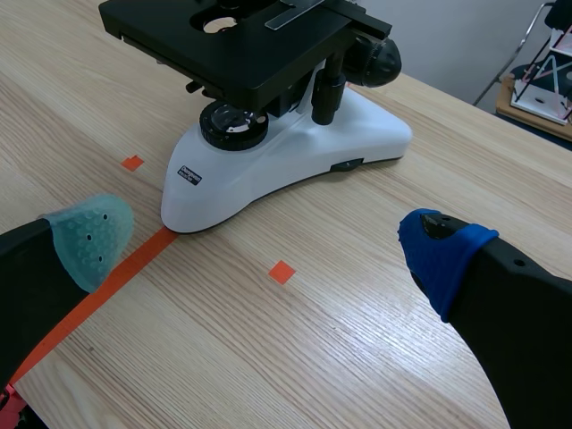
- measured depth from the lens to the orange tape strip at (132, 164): 15.8 in.
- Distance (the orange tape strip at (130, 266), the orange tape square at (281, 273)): 5.7 in.
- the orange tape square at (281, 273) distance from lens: 13.5 in.
